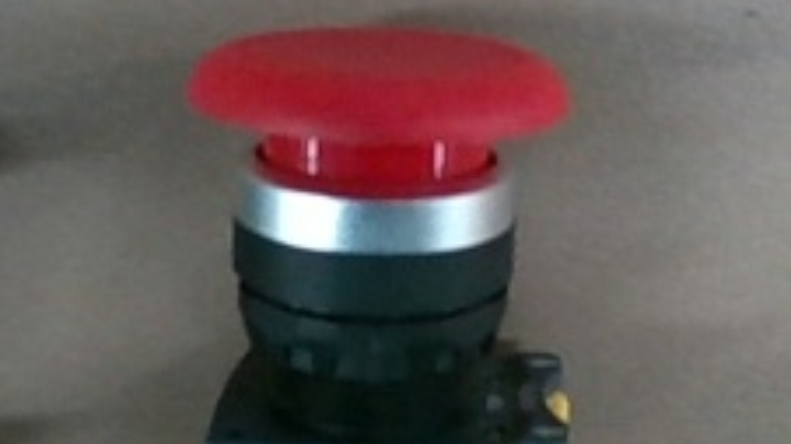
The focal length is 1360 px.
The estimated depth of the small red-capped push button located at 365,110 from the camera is 5 inches.
